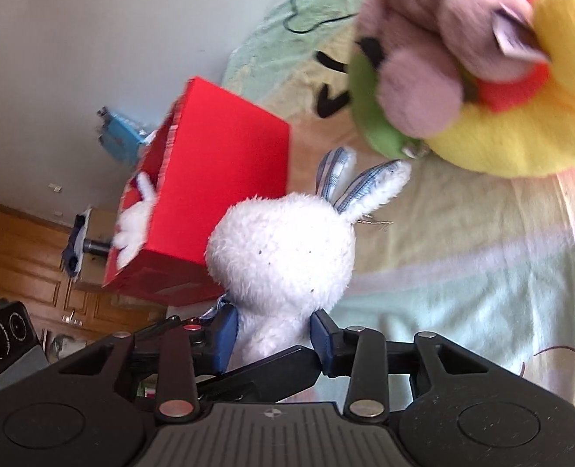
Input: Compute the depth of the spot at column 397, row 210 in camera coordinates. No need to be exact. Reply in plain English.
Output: The spot at column 397, row 210 appears at a camera distance of 198 mm.
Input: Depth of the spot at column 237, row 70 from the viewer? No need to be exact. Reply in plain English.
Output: Looking through the camera, the spot at column 237, row 70 is about 584 mm away.
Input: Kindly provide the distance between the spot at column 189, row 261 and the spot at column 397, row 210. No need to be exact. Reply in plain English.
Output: Measured point to point, the spot at column 189, row 261 and the spot at column 397, row 210 are 168 mm apart.
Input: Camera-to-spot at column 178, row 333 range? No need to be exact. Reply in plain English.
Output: The scene depth at the spot at column 178, row 333 is 89 mm.
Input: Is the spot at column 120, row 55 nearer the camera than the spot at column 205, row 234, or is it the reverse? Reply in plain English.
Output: Measured from the camera, the closer of the spot at column 120, row 55 and the spot at column 205, row 234 is the spot at column 205, row 234.
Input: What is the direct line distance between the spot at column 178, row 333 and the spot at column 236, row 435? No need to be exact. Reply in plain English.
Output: The distance separating the spot at column 178, row 333 and the spot at column 236, row 435 is roughly 47 mm.
